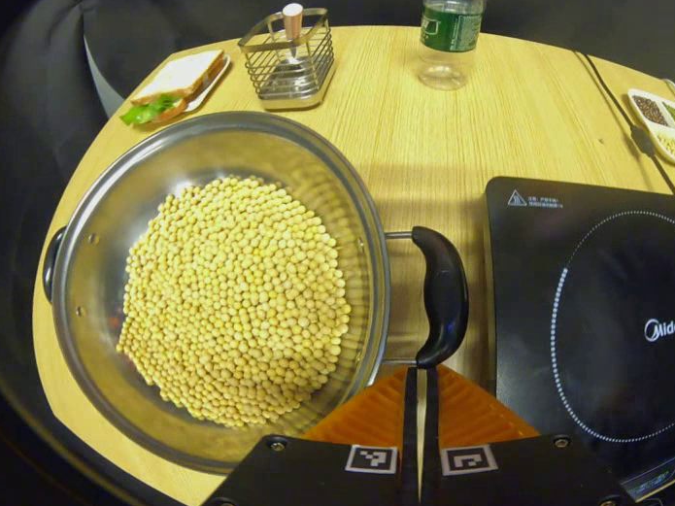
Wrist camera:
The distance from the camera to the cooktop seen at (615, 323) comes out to 12.9 cm.
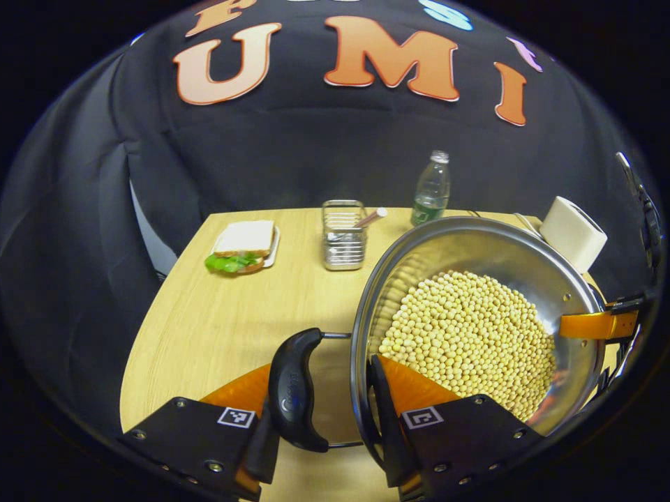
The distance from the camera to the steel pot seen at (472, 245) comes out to 20.1 cm.
